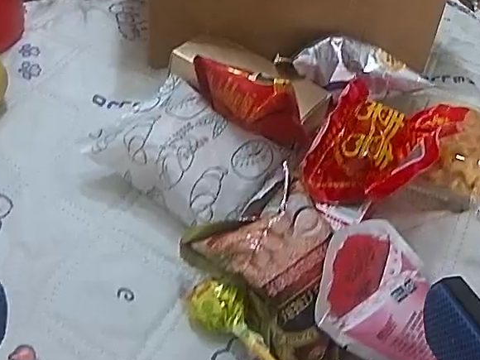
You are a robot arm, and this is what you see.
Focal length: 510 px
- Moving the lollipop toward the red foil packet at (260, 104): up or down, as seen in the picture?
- up
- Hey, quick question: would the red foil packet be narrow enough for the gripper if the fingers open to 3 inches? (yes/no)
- yes
